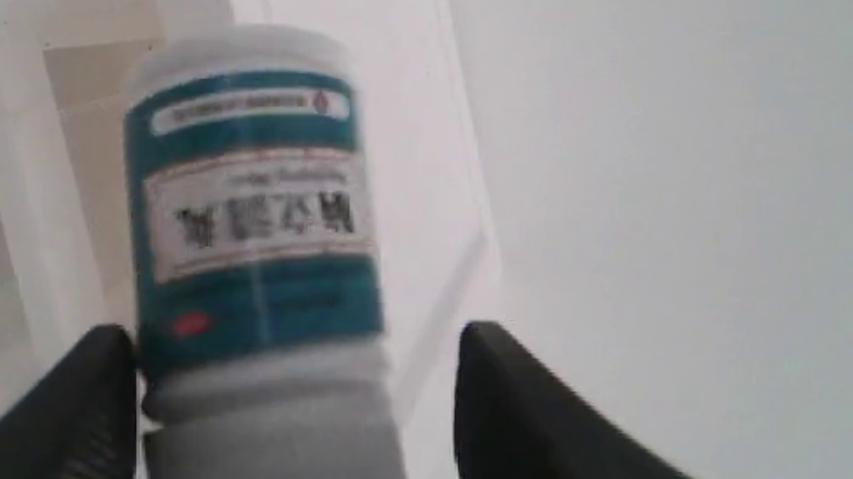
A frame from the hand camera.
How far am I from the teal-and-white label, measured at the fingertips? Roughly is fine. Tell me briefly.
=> 3 cm from the fingertips.
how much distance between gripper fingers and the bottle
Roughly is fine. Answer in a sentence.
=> It measures 2 cm.
